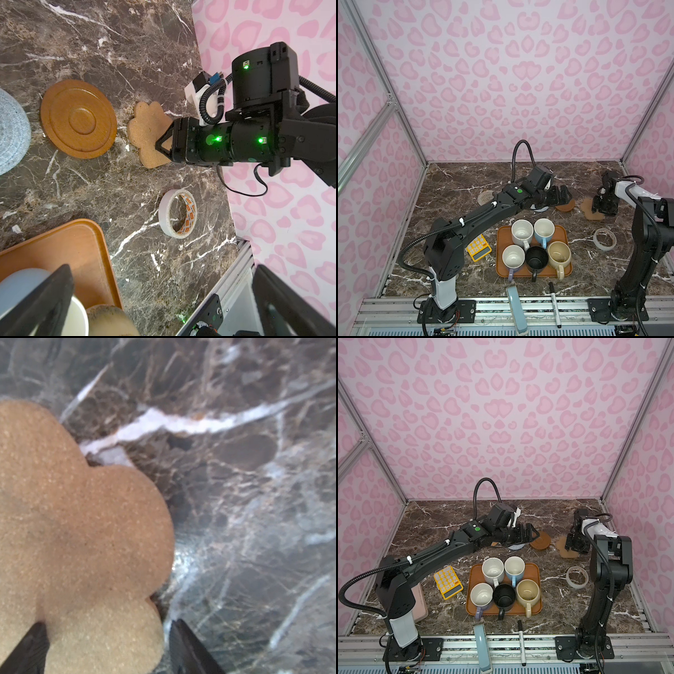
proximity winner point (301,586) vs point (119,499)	Point (119,499)
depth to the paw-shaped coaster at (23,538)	2.8 inches
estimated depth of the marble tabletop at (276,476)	3.8 inches
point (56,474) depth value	2.6 inches
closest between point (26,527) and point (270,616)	Point (26,527)
